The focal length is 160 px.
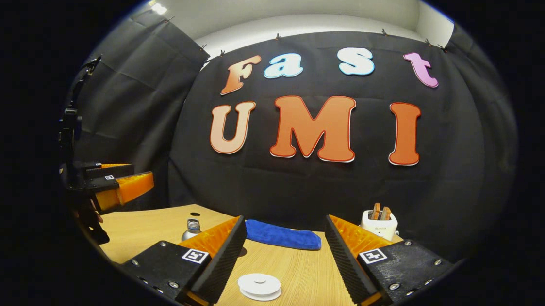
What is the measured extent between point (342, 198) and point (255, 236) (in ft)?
1.287

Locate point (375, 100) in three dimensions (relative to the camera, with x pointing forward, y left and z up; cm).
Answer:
(52.6, -44.3, 26.0)

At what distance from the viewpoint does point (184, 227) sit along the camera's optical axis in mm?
517

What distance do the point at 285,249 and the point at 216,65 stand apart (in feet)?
4.912

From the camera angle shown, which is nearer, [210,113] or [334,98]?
[334,98]

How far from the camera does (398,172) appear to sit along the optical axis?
1.511ft

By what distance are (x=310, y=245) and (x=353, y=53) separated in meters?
1.072

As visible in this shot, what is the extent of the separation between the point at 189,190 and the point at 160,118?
2.039 ft

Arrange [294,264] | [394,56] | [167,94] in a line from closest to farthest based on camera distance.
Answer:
[294,264]
[394,56]
[167,94]

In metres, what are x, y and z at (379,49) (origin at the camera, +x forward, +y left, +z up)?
(0.530, -0.602, 0.685)

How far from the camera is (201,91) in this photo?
3.495 ft

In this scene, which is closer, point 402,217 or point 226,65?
point 402,217

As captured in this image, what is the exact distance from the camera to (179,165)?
972mm

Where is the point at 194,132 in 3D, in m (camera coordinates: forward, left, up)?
(0.967, 0.538, 0.153)

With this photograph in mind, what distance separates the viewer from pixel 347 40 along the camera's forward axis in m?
0.634

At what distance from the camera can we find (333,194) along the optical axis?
58.2 centimetres

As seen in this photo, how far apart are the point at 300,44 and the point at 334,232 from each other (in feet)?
3.728

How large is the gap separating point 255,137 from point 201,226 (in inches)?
21.73

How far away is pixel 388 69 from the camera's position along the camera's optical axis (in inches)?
19.89

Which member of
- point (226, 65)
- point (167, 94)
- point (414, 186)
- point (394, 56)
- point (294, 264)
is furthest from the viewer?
point (226, 65)

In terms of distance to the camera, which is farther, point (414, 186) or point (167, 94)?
point (167, 94)

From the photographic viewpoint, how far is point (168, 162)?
3.341 feet

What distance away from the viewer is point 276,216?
2.203ft
